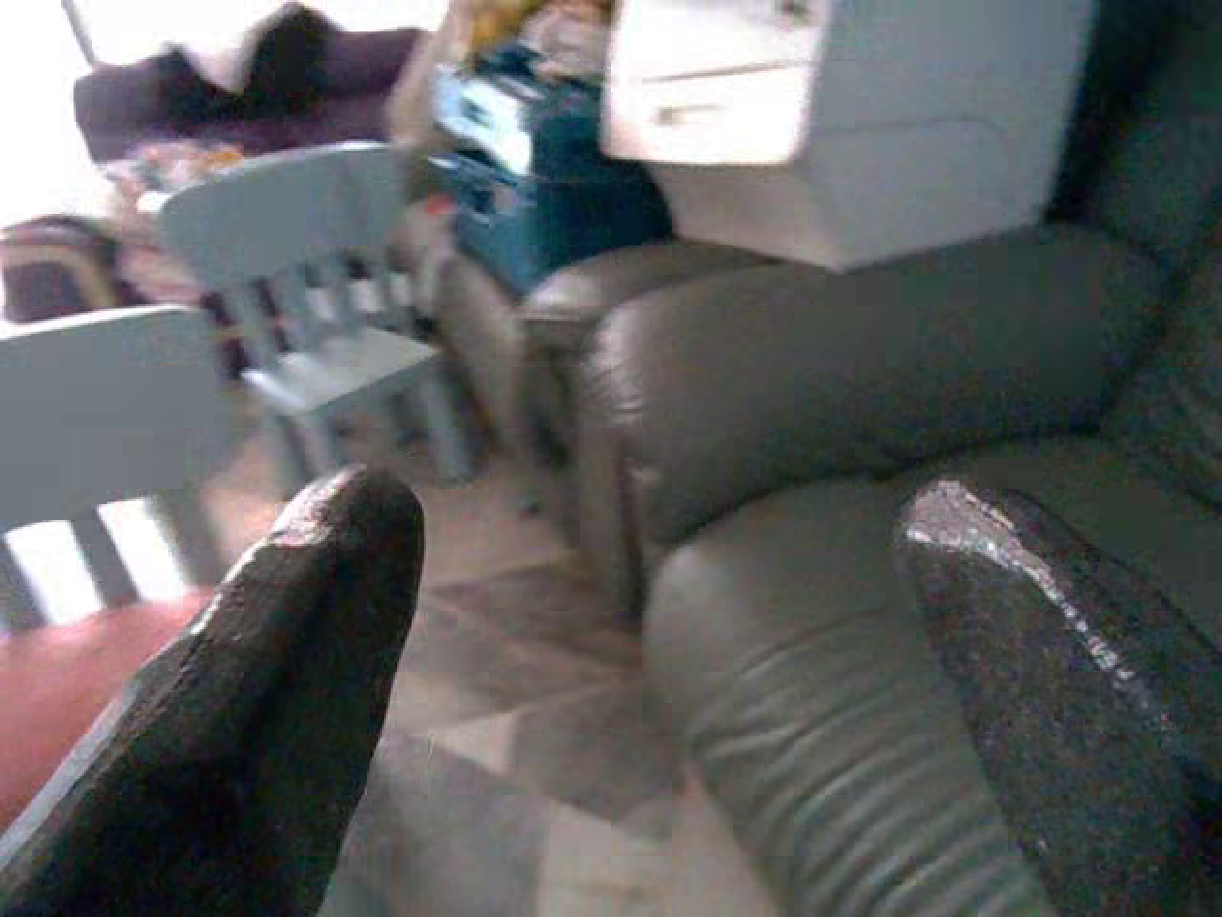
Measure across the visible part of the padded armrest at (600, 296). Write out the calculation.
Real span ≈ 24.0 cm
Endpoints: (528, 331), (709, 245)
Span in pixels = √((709 − 528)² + (331 − 245)²) = 200 px
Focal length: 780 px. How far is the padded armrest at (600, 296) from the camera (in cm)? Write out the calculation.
Depth = focal length × real span ÷ span in pixels = 780 × 24.0 ÷ 200 = 93.6 cm
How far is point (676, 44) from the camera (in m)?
0.82
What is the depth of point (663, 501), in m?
0.68
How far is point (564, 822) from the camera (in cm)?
94.6
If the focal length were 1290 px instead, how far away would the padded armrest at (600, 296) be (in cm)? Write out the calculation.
Depth = focal length × real span ÷ span in pixels = 1290 × 24.0 ÷ 200 = 154.8 cm
